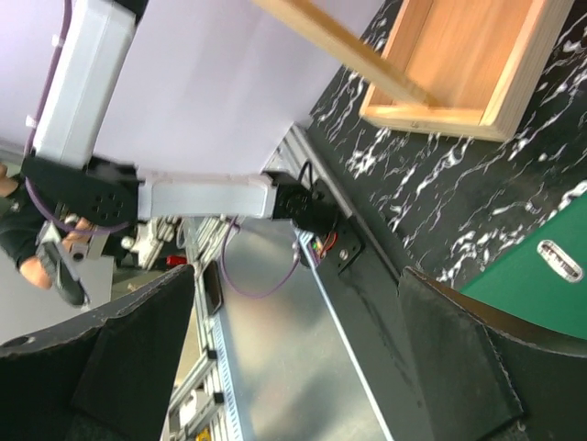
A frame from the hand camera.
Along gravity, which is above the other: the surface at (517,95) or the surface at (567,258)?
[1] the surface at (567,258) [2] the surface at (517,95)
1

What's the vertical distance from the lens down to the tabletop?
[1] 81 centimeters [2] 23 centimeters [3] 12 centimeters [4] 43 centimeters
4

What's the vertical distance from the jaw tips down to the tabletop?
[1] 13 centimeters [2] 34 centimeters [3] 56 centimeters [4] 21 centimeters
2

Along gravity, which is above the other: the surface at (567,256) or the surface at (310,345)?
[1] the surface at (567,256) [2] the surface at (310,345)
1

